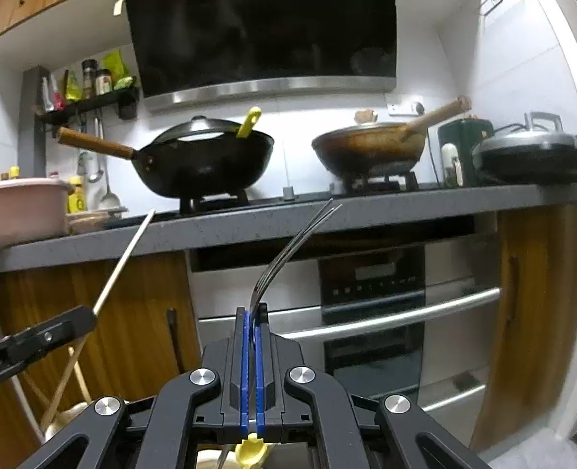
Is pixel [392, 342] or is pixel [166, 3] the farther one from the camera? Tell me briefly.
Answer: Pixel [166, 3] is the more distant one.
Is pixel [106, 219] or is pixel [274, 161] the farther one from the camera? Tell me briefly.
Answer: Pixel [274, 161] is the more distant one.
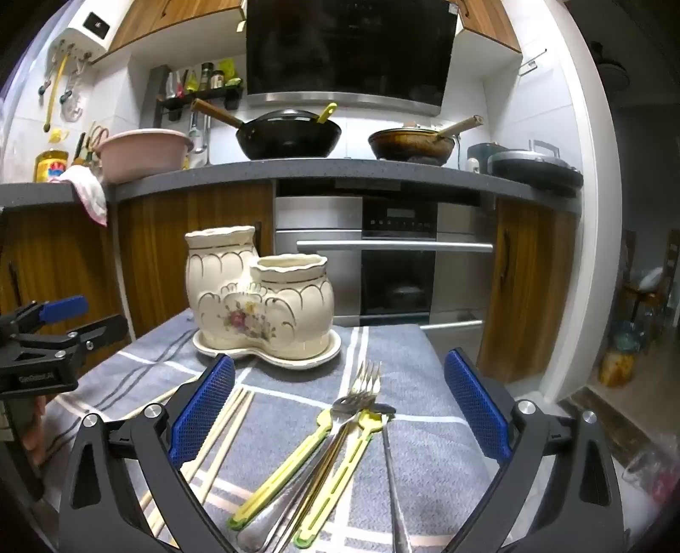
Is pixel [394, 258] or is pixel [440, 117] the farther one from the camera? Tell me briefly.
Answer: Pixel [440, 117] is the more distant one.
Is pixel [228, 334] or is pixel [405, 262] the farther one from the camera? Tell me briefly.
Answer: Pixel [405, 262] is the more distant one.
